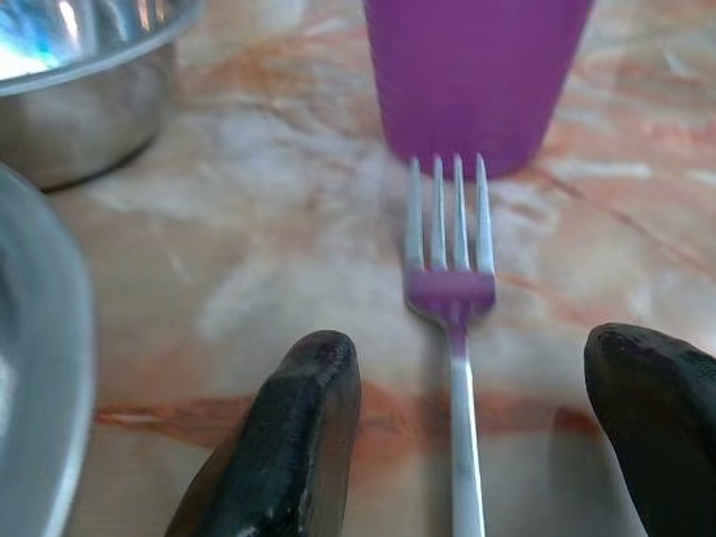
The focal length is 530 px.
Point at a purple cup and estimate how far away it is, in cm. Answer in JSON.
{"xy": [469, 71], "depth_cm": 13.7}
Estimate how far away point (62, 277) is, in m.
0.124
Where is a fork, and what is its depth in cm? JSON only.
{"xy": [449, 295], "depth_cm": 12.8}
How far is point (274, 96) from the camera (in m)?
0.210
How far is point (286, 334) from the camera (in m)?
0.122
